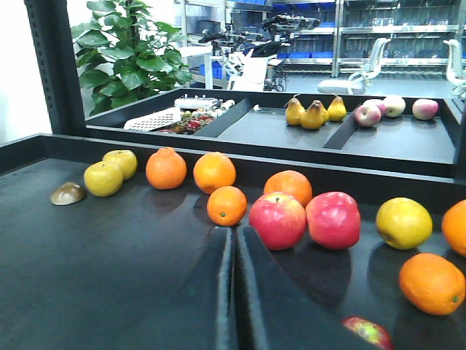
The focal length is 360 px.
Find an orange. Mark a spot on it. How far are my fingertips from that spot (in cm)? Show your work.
Where the fingertips would meet: pixel (232, 254), depth: about 12.0 cm
Orange: pixel (432, 284), depth: about 43.8 cm
Forward = object depth - fingertip depth = 43.8 - 12.0 = 31.8 cm
Right of the fingertips: about 24.2 cm
Down from the fingertips: about 11.4 cm
Straight-line distance = sqrt(forward^2 + right^2 + down^2) = sqrt(31.8^2 + 24.2^2 + 11.4^2) = 41.6 cm
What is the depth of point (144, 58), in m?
2.280
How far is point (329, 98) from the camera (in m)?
1.427
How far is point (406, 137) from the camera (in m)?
1.128
